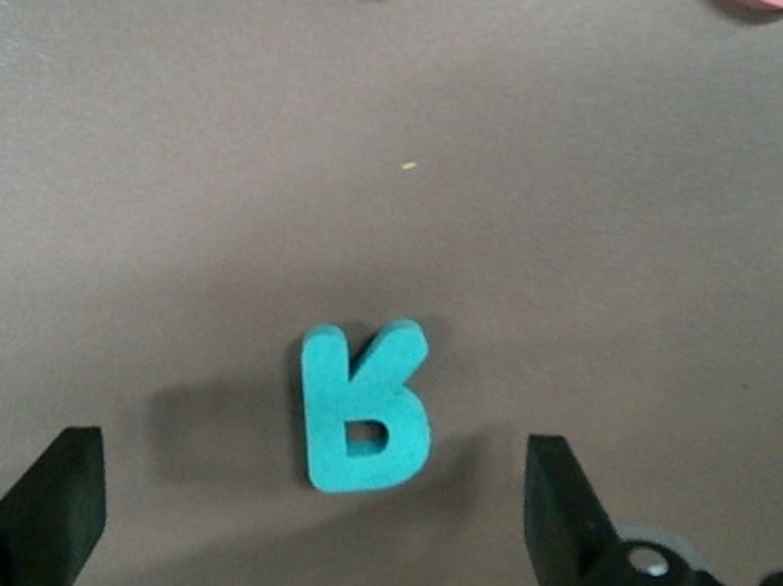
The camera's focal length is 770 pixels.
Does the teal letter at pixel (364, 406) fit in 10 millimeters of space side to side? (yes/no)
No
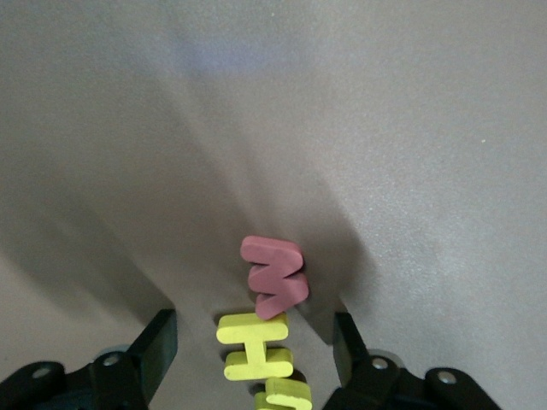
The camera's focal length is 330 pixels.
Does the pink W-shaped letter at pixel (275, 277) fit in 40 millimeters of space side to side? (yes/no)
Yes
